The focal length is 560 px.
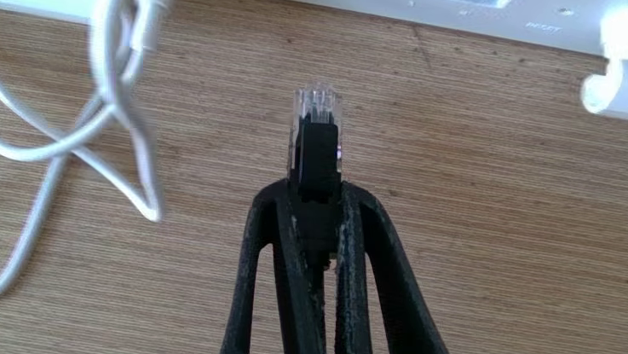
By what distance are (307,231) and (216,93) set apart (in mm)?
57

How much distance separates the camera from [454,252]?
0.496ft

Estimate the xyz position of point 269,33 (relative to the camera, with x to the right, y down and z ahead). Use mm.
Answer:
(-13, -40, 158)

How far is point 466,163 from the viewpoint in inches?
6.16

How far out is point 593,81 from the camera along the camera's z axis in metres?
0.145

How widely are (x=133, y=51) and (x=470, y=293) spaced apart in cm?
10.5

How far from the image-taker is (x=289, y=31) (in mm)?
159

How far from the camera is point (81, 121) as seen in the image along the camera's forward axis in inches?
5.66

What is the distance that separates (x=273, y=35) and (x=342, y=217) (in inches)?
2.60

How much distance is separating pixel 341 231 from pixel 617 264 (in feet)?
0.289

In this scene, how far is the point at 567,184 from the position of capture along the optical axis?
0.158 meters

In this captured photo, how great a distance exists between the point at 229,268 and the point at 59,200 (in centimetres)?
4.9

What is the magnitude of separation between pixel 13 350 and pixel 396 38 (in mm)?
133

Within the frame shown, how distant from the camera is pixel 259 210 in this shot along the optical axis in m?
0.117

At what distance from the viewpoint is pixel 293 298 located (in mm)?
95

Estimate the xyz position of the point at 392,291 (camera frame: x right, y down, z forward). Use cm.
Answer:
(1.4, 2.1, 9.9)

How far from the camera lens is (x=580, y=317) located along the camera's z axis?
0.496 feet

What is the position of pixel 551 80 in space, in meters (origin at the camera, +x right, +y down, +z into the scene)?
(0.066, -0.027, 0.164)
